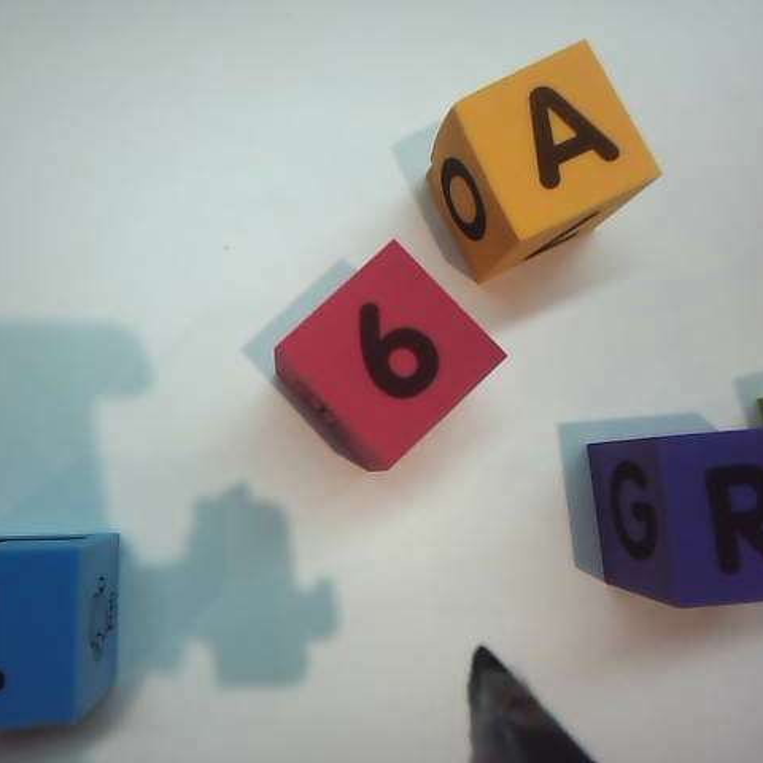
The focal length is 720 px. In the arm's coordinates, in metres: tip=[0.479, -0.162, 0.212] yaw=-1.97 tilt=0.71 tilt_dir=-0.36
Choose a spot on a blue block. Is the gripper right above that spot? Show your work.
Blue block: at (11, 623)
Going straight down, the gripper lands at: (273, 582)
Gap right in the image: about -0.071 m
Gap up in the image: about -0.009 m
Image right, in the arm's axes = (cos(yaw), sin(yaw)) = (cos(-1.97), sin(-1.97)) = (-0.389, -0.921)
Image up, in the arm's axes = (-sin(yaw), cos(yaw)) = (0.921, -0.389)
Move = gap right * image right + gap up * image up = -0.071 * (-0.389, -0.921) + (-0.009) * (0.921, -0.389) = (0.019, 0.069) m
Goal = tip + move = (0.479, -0.162) + (0.019, 0.069) = (0.498, -0.093) m
Length of the move = sqrt(0.019^2 + 0.069^2) = 0.072 m
Lined up (within 0.02 m)? 0.072 >= 0.02, so no
